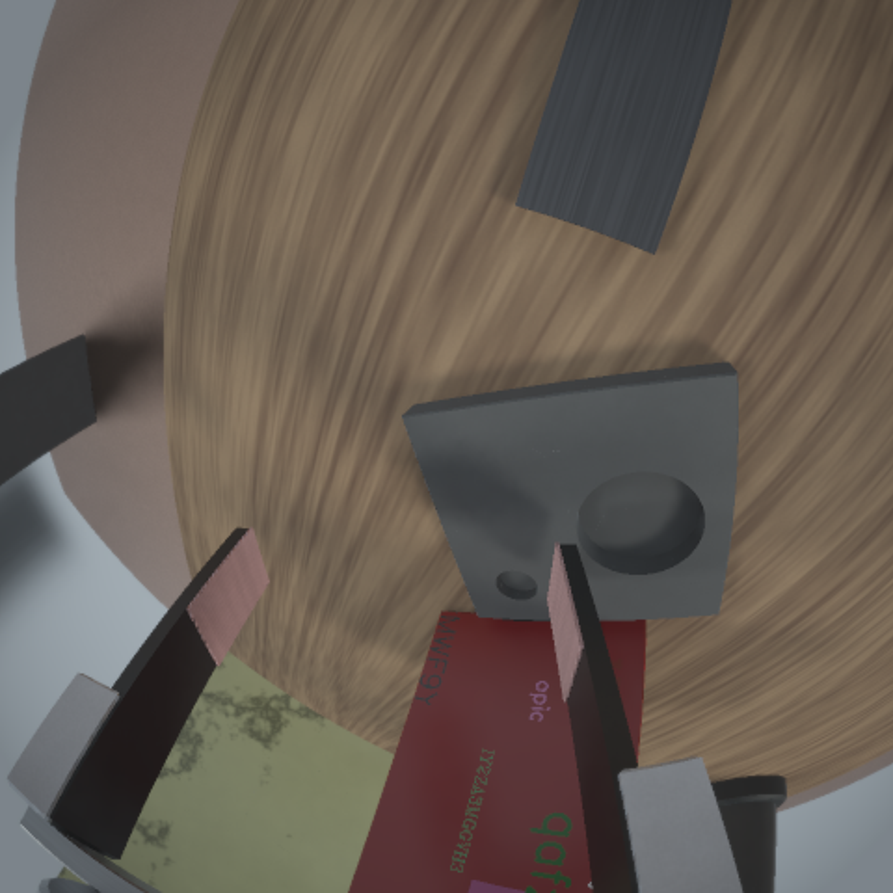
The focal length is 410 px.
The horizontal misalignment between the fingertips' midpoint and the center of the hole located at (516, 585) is 4 centimeters.
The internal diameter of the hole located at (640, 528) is 4 centimeters.
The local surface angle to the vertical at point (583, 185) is 90 deg.
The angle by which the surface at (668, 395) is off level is 0 deg.
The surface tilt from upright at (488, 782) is 13 deg.
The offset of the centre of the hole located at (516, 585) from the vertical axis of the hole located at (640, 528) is 5 centimeters.
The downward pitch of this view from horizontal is 54 deg.
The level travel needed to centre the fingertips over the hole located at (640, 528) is 7 centimeters.
